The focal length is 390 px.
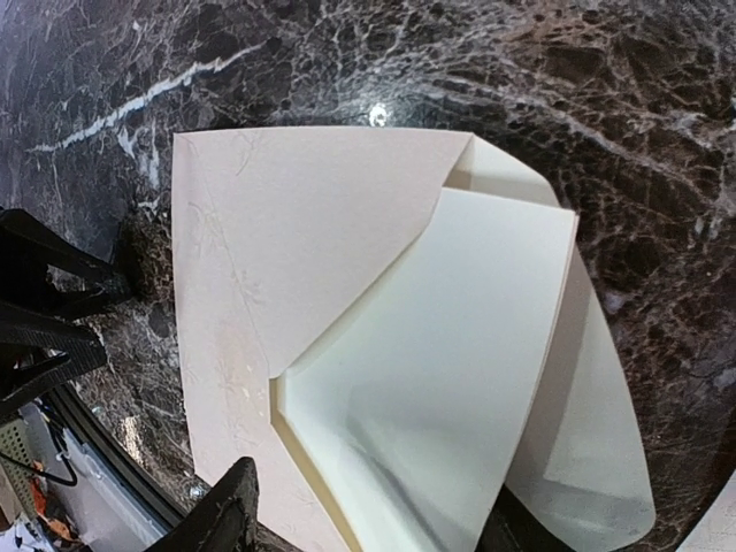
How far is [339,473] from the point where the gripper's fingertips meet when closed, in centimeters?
2.1

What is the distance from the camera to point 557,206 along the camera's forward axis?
0.077m

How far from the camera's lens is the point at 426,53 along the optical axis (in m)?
0.083

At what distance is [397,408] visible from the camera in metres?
0.094

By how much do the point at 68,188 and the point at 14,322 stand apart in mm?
119

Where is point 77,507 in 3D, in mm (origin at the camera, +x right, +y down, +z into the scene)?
(-411, 339, 408)

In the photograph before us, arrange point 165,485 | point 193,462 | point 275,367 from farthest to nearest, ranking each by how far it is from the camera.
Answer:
point 165,485, point 193,462, point 275,367

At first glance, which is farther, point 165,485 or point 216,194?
point 165,485

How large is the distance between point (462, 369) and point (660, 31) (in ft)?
0.290

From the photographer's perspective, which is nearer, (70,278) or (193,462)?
(193,462)

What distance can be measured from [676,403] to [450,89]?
0.092 meters

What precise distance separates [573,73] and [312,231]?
0.249 feet

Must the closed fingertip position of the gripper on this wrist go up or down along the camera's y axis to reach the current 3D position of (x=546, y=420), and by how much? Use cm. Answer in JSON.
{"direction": "up", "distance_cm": 1.7}

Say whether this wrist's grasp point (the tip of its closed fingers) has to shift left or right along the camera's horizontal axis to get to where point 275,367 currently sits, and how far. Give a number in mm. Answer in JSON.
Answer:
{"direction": "left", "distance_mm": 26}

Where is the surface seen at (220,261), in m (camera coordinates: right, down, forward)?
(-0.046, -0.005, 0.127)

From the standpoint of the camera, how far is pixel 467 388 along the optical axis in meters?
0.081

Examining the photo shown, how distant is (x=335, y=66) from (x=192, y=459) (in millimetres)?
184

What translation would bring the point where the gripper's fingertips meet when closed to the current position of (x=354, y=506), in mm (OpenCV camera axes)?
(-1, 20, 16)

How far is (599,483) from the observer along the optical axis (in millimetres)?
80

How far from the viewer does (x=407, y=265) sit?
9.0 centimetres

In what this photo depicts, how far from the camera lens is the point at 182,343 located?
15.0 cm

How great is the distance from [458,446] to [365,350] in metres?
0.034

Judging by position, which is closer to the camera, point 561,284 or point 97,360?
point 561,284

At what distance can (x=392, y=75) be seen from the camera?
0.088 m

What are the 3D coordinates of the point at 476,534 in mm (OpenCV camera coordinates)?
(28, 61, 76)

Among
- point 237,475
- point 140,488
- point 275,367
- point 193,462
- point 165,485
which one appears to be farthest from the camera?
point 140,488

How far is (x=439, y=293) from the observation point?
0.279ft
